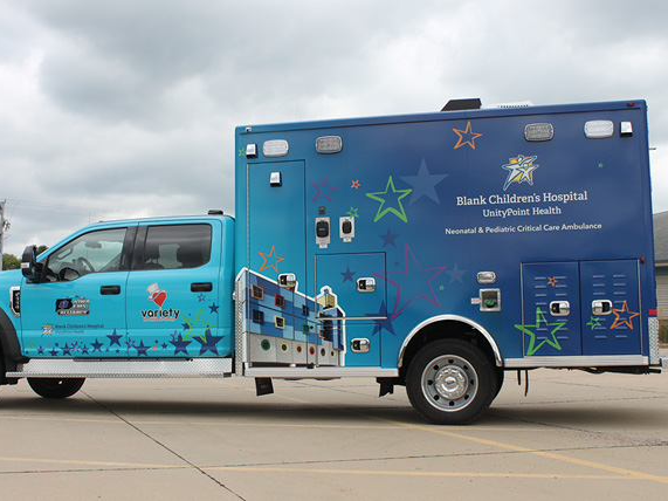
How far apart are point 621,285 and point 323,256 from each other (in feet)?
9.77

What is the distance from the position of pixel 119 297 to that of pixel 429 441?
3.65 m

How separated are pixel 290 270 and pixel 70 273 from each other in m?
2.59

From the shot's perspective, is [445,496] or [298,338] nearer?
[445,496]

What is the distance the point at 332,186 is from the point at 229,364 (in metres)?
2.18

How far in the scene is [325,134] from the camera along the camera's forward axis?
775 cm

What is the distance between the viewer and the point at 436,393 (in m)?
7.43

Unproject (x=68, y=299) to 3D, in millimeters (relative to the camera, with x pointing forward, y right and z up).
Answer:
(7992, -2975, -544)

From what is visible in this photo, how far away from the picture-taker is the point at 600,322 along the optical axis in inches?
285

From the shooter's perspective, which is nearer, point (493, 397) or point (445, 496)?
point (445, 496)

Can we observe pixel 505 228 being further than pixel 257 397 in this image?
No

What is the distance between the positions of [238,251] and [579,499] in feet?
14.4

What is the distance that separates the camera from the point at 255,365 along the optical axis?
24.9ft

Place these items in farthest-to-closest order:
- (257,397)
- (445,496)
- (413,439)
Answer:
(257,397) > (413,439) > (445,496)

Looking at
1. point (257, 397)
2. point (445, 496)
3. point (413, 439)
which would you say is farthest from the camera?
point (257, 397)

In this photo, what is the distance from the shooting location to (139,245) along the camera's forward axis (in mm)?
8108

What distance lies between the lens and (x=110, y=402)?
9.61m

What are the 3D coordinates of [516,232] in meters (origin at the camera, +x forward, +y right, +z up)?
(7.37, 1.84, 0.18)

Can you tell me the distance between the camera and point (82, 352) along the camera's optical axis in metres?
7.91

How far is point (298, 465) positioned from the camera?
5552 millimetres

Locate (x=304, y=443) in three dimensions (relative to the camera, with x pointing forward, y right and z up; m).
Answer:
(6.55, -0.27, -1.74)

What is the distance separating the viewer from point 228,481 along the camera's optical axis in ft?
16.3

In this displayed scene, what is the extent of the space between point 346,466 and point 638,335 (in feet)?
11.3
